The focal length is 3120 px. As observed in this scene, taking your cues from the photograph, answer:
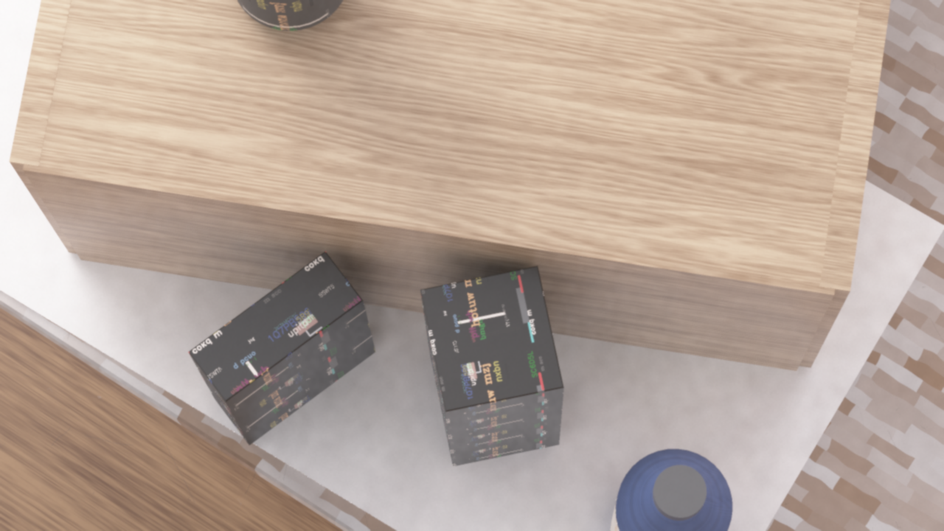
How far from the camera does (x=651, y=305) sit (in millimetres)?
1854

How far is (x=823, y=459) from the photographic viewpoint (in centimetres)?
196.9

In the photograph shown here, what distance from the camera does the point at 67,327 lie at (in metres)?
1.99

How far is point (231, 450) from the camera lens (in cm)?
197.6

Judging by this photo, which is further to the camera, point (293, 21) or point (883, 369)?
point (883, 369)

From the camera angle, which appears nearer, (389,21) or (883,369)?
(389,21)

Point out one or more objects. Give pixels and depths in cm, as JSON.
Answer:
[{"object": "box", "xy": [494, 365], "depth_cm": 176.9}]

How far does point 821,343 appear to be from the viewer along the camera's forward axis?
1.90 meters

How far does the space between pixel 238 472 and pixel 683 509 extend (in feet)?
3.31

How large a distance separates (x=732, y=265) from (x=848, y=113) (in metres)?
0.11

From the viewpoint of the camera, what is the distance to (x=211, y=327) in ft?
6.53

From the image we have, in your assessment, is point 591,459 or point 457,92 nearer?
point 457,92

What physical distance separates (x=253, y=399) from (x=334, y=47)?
8.86 inches

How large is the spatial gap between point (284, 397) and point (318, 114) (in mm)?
222

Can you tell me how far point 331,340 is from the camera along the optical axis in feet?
6.11

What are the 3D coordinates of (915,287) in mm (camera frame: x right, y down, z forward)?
(283, 14, 1992)

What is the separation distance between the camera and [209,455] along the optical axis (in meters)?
2.71

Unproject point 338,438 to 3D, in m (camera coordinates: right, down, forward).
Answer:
(-0.085, 0.109, 1.974)
